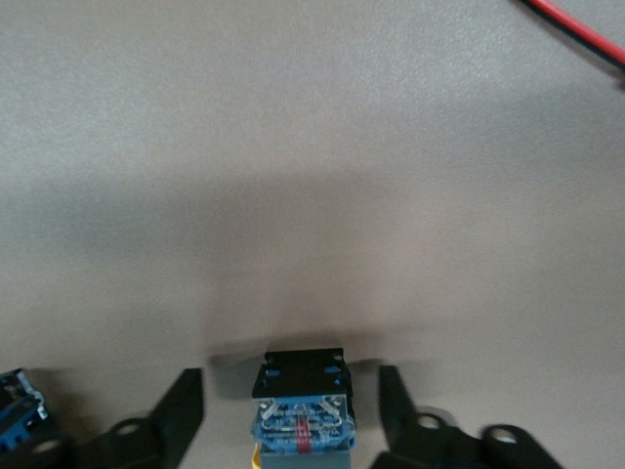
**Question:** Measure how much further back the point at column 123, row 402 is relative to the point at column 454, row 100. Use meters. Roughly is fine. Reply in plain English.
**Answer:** 0.03 meters more distance.

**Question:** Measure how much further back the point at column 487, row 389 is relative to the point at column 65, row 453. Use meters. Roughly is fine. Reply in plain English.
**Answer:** 0.06 meters more distance.

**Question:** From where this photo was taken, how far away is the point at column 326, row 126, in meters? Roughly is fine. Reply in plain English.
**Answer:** Approximately 0.13 meters.

